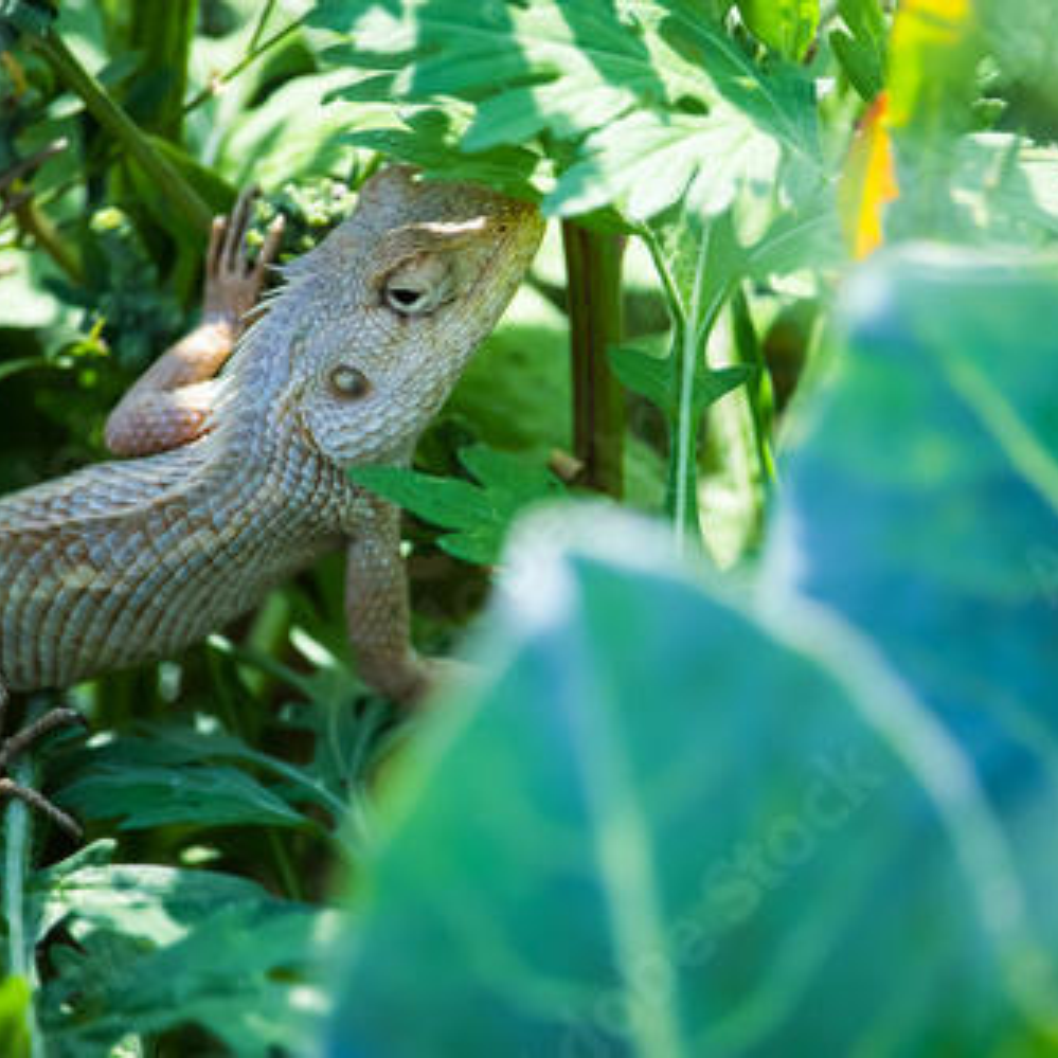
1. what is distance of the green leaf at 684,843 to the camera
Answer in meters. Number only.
0.173
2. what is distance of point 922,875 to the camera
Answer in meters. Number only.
0.173
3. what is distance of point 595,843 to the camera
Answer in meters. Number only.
0.172
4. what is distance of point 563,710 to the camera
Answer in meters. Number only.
0.170
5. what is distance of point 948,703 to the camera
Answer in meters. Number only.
0.186
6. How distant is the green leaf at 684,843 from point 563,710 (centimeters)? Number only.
1.5
